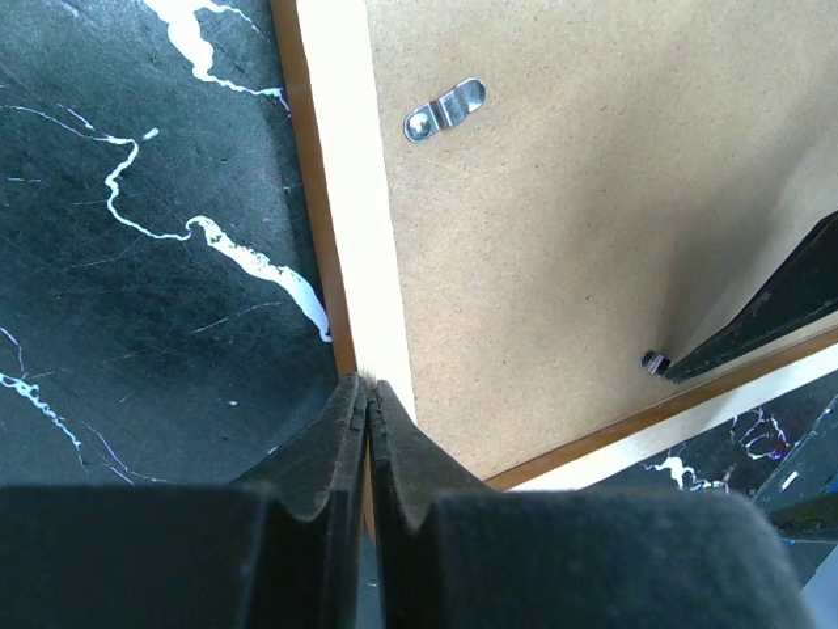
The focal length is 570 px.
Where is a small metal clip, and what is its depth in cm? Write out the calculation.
Location: (437, 114)
Endpoints: (406, 134), (484, 89)
Span in pixels = √((484 - 406)² + (134 - 89)²) = 90 px
Physical span ≈ 2.4 cm
Distance from the camera = focal length · physical span / span in pixels = 570 · 2.4 / 90 = 15.2 cm
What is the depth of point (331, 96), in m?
0.125
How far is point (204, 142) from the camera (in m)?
0.131
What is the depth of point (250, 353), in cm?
15.4
